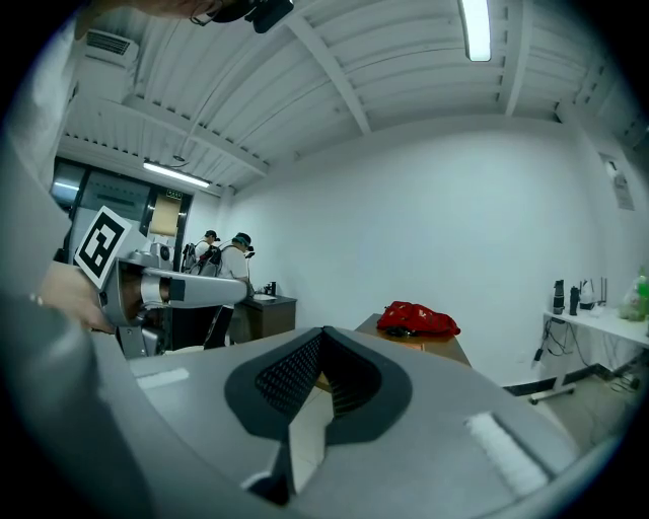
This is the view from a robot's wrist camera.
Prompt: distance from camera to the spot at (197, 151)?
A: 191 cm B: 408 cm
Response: A

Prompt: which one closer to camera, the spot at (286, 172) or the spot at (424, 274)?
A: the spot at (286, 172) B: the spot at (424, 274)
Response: B

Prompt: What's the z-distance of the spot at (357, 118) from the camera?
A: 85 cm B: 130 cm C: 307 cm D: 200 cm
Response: B

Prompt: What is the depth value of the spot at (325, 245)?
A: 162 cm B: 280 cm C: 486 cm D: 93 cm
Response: A

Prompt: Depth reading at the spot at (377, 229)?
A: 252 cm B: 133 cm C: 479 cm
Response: B

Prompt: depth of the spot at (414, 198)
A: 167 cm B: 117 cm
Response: B

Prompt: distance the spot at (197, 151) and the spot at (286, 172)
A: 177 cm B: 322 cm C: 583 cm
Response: A

